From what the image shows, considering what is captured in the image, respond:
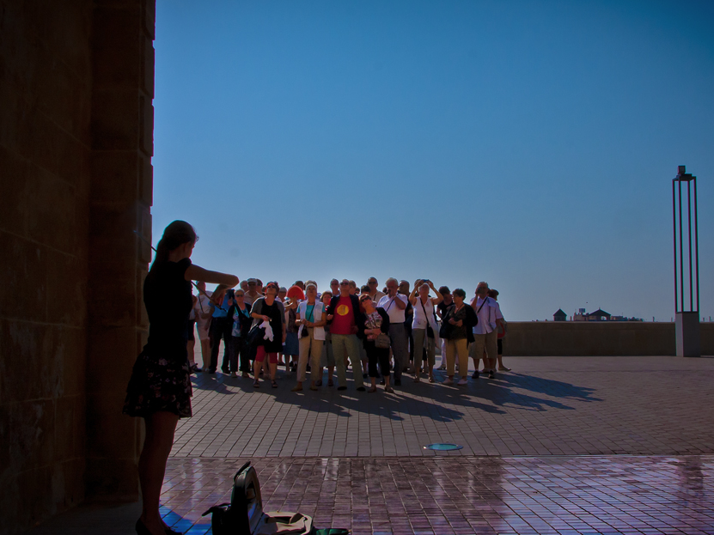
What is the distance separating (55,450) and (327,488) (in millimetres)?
2267

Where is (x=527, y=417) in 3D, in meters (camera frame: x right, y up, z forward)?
(2.52, -2.23, 11.50)

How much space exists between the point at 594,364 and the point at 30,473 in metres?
17.4

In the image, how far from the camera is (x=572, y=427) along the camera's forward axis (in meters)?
10.6

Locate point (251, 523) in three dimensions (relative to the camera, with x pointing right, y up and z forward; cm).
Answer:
(-66, -161, 496)

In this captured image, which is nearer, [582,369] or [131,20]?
[131,20]

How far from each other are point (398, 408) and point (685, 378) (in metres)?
7.84

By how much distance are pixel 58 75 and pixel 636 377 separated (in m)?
14.1

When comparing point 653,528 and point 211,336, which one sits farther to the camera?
point 211,336

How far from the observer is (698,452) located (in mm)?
8914

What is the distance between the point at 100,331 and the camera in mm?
6830

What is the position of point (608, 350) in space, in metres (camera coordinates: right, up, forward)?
(8.42, -2.79, 25.85)

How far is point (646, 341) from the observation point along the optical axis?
26.2 m

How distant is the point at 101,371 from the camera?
6.80m

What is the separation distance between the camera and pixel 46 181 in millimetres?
6074

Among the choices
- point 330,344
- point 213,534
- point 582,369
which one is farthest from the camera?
point 582,369

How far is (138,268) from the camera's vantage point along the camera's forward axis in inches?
273

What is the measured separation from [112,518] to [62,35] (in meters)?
3.77

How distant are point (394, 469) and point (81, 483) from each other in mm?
2962

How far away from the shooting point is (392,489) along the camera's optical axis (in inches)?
270

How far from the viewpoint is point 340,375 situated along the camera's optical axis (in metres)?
13.9

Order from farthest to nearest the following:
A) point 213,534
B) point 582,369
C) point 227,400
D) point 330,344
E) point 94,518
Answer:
point 582,369
point 330,344
point 227,400
point 94,518
point 213,534

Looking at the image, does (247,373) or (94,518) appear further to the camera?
(247,373)
